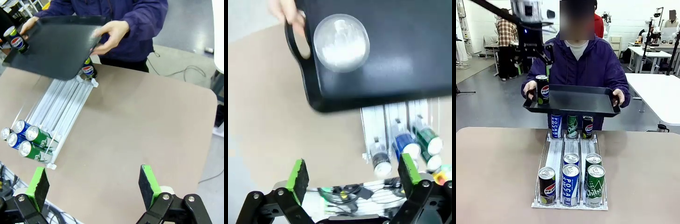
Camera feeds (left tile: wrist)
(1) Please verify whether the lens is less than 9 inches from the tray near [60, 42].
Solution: no
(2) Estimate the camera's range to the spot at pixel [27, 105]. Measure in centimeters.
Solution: 74.5
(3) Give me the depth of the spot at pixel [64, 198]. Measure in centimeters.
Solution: 52.0
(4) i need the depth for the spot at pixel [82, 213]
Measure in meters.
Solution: 0.485
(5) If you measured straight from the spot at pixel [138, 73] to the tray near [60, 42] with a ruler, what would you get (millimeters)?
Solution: 322
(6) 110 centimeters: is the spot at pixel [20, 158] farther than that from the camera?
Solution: no
